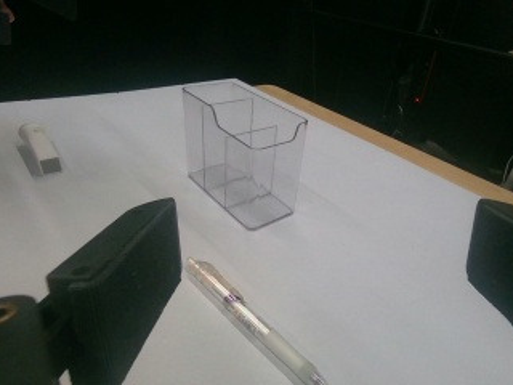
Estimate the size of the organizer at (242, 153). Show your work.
Real size ≈ 15.6 cm
Opposite edges: (242, 83), (253, 229)
Size in pixels = √((253 - 242)² + (229 - 83)²) = 146 px
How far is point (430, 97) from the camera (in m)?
2.06
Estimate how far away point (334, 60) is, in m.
1.56
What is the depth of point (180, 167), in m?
0.42
